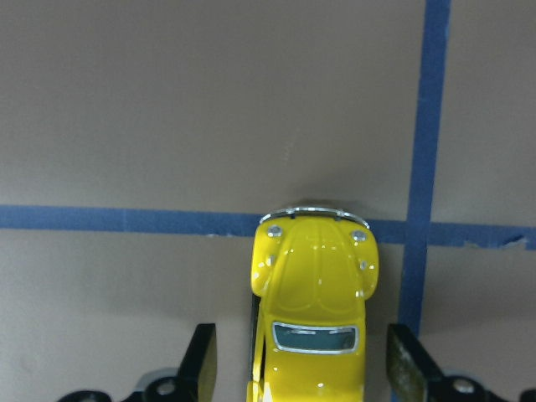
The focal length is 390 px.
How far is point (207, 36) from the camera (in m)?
0.152
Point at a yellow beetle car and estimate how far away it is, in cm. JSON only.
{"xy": [315, 267], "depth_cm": 13.4}
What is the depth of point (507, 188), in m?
0.161
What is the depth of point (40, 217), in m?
0.160
